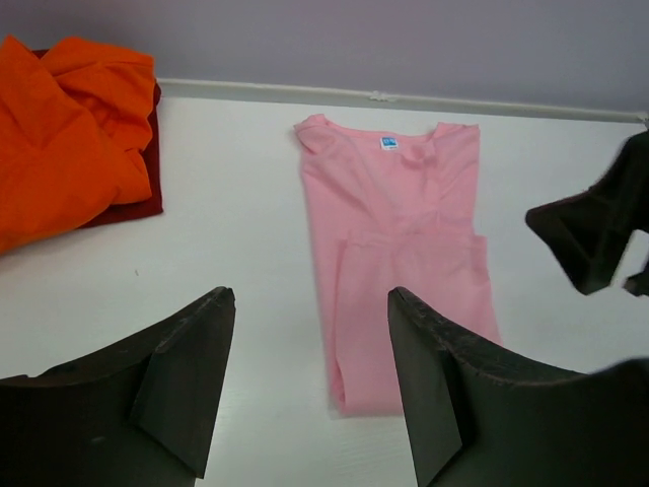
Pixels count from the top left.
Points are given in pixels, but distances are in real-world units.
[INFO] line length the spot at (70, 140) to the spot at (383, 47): 15.4 inches
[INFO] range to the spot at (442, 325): 4.0 inches
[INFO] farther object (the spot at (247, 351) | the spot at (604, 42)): the spot at (604, 42)
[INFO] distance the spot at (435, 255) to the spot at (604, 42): 16.3 inches
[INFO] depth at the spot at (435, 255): 18.9 inches
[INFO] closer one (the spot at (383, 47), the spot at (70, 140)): the spot at (70, 140)
